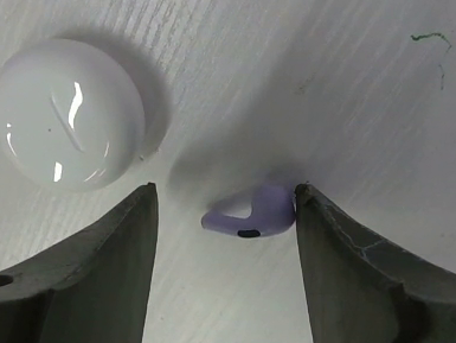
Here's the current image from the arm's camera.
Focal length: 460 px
Query: Excluding the object nearer the left edge of the view, which one remains, the white disc at (70, 114) or the lilac bud at (250, 211)?
Result: the lilac bud
Query: In a Ken Burns effect going from the lilac bud at (250, 211) to the white disc at (70, 114), does the view drift right or left?
Result: left
Query: In pixel coordinates where y counts downward from the top row, which of the white disc at (70, 114) or the lilac bud at (250, 211) has the larger y value?
Result: the lilac bud
Query: Calling sorted(objects, key=lambda o: o.y) on pixel coordinates with y pointing down, which is last, the lilac bud at (250, 211) or the white disc at (70, 114)?
Result: the lilac bud
